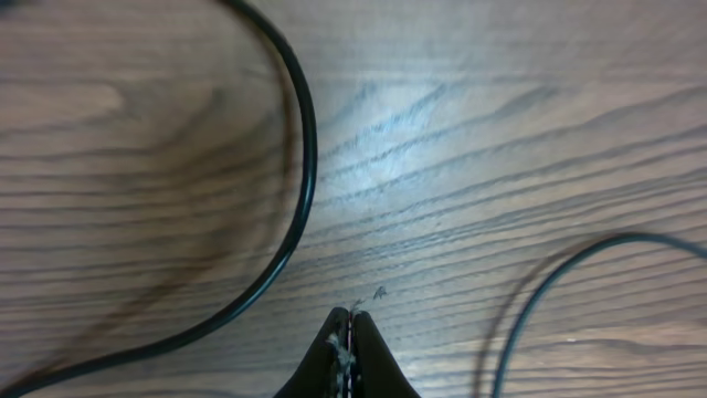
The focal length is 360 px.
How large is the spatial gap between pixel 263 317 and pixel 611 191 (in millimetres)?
173

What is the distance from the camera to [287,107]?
0.15 meters

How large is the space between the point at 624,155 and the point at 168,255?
0.697 feet

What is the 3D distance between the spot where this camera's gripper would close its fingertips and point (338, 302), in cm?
6.6

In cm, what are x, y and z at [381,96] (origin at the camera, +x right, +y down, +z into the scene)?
(1.2, -4.4, 15.3)

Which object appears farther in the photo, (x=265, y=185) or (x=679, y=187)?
(x=679, y=187)

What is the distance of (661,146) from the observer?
17.2cm

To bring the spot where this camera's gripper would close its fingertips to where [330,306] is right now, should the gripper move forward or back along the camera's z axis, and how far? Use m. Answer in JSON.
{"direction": "forward", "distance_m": 0.064}

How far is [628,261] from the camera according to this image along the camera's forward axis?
17.6 centimetres

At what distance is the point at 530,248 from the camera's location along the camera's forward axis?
16.9 centimetres

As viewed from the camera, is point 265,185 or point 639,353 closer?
point 265,185

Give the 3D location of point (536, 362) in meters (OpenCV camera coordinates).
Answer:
(0.090, 0.080, 0.176)

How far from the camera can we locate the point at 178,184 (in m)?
0.15

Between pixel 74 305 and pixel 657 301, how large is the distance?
0.27m

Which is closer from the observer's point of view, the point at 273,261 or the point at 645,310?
the point at 273,261

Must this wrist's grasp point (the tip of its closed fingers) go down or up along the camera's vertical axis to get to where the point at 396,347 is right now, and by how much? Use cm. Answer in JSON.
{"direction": "down", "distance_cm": 3.4}

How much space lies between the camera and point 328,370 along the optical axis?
0.205 ft

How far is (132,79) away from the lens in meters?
0.14

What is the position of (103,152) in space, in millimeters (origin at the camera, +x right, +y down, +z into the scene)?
(-100, -19, 141)

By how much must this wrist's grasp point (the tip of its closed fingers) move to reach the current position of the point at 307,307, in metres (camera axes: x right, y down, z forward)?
(-0.020, 0.014, 0.063)

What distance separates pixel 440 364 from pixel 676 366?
129 mm

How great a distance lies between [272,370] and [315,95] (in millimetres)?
122

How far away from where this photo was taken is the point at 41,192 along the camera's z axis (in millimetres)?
140

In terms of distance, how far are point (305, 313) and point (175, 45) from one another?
12.3cm

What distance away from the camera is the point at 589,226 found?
17.1 cm
